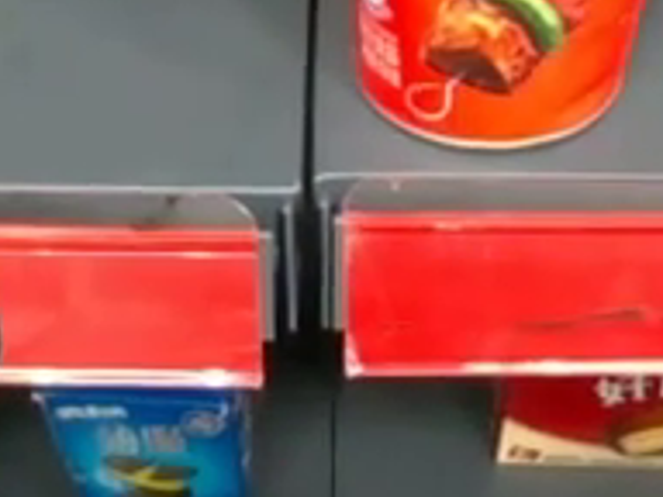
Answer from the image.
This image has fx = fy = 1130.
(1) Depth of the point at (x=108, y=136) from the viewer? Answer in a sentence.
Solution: It's roughly 26.8 centimetres from the lens.
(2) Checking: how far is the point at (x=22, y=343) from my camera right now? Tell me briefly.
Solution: Roughly 26.3 centimetres.
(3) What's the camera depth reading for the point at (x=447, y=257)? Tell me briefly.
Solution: Around 25.1 centimetres.
